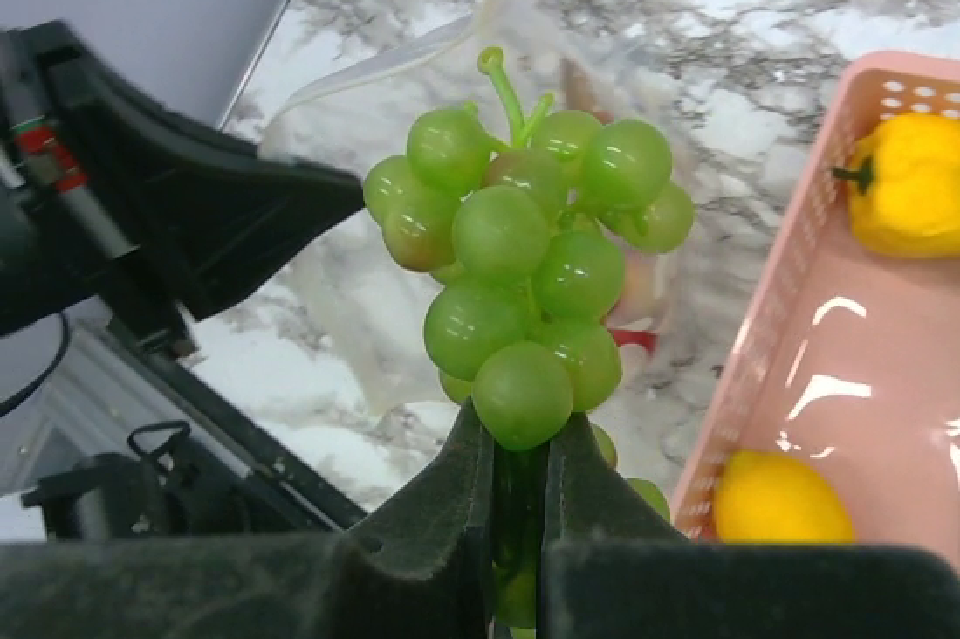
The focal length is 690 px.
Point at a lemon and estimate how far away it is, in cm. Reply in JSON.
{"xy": [774, 498], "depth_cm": 33.7}
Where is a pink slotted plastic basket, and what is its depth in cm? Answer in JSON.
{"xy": [870, 362], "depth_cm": 38.9}
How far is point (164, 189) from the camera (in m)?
0.230
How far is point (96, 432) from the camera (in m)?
0.628
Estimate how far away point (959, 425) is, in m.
0.367
